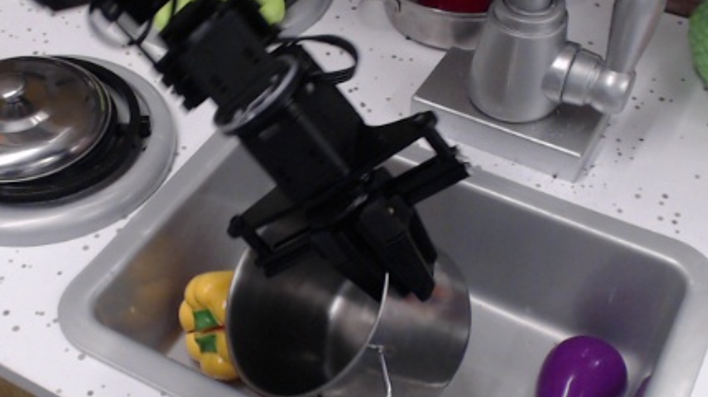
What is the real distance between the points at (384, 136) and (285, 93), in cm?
4.7
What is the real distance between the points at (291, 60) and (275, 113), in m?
0.023
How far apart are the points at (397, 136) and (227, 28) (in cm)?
7.7
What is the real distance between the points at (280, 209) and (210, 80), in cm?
6.4
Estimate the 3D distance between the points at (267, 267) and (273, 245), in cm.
1.0
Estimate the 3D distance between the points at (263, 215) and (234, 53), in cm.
7.4
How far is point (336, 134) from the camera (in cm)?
39.4
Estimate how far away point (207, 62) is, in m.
0.365
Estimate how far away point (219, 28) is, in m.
0.362
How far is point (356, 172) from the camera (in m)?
0.385
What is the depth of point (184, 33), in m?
0.371
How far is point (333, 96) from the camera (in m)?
0.408
